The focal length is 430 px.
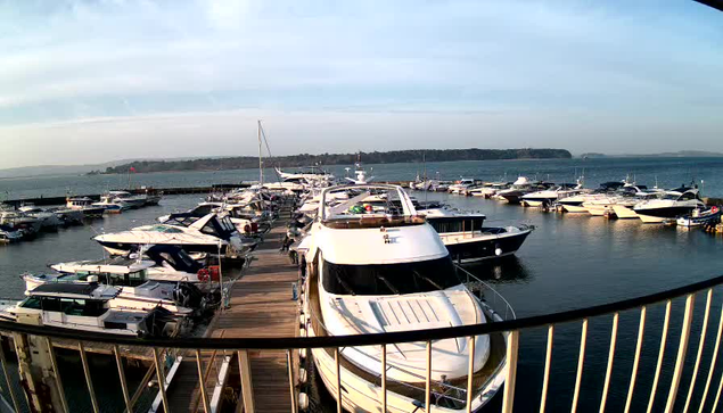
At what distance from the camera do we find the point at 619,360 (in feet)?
42.7

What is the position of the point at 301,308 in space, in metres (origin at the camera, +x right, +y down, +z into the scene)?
(-1.81, 3.08, 12.80)

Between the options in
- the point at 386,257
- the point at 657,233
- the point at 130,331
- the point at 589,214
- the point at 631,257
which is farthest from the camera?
the point at 589,214

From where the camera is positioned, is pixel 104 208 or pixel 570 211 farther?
pixel 104 208

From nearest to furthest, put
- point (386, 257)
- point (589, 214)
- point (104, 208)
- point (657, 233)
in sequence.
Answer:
point (386, 257) < point (657, 233) < point (589, 214) < point (104, 208)

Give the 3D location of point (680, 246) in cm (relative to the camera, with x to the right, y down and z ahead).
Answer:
(2109, 264, 2819)

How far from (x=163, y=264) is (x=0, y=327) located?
17.8m

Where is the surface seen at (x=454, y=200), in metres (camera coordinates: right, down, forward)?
(13.46, -0.82, 61.44)

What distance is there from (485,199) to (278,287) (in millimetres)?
50226

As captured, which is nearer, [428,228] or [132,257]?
[428,228]

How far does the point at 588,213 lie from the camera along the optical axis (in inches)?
1738

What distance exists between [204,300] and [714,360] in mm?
16003

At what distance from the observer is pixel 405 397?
21.2 feet

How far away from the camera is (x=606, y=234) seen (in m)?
33.0

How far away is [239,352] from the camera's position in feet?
7.46

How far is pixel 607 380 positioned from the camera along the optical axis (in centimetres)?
264

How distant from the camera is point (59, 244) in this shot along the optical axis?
1442 inches

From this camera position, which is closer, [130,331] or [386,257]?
[386,257]

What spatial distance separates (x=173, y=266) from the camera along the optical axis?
18.9 m

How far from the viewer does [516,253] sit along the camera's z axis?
28.0 meters

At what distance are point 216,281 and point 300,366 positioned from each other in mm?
11243

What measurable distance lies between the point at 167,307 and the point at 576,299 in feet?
54.3

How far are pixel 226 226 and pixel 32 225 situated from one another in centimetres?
2832
